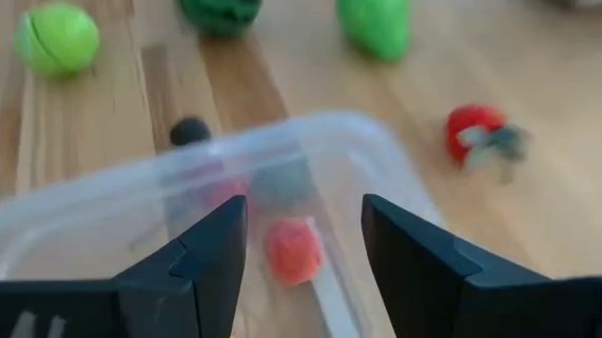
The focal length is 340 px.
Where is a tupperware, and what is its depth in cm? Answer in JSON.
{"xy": [375, 160], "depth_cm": 20.3}
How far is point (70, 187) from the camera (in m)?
0.207
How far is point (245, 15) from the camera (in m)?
0.236
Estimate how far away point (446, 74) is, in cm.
23.2
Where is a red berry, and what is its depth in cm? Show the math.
Pixel: (292, 252)
Endpoints: (267, 259), (319, 242)
Size in the image = √((319 - 267)² + (259 - 242)²) = 55 px
Physical size ≈ 2.8 cm
Distance = focal length · physical size / size in the image = 340 · 2.8 / 55 = 17.3 cm
